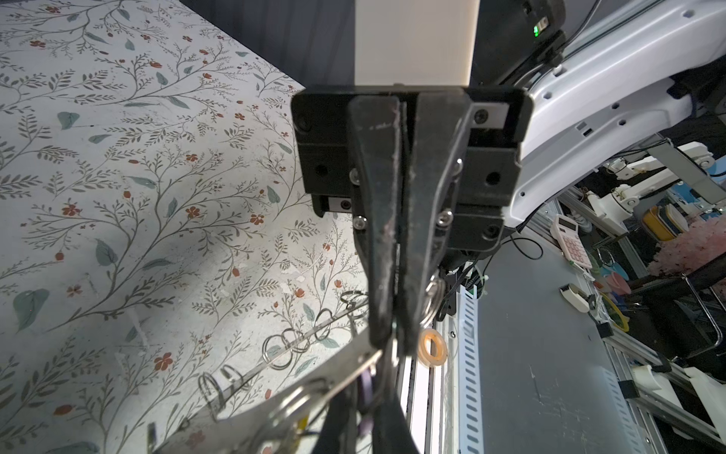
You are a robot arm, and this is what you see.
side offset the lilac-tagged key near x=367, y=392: 0.002 m right
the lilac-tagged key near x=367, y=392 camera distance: 0.074 m
